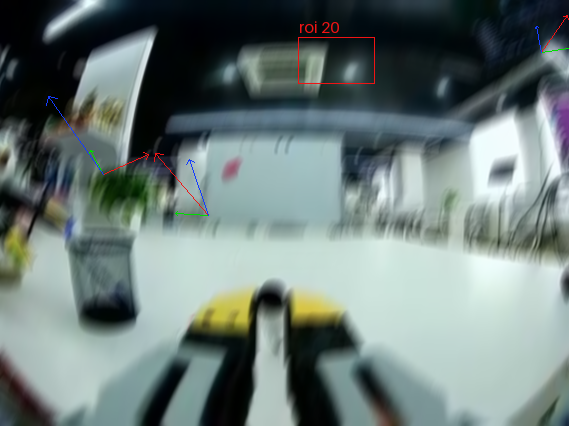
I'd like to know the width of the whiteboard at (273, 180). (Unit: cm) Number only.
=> 58.8
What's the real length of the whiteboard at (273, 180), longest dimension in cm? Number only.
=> 90.7
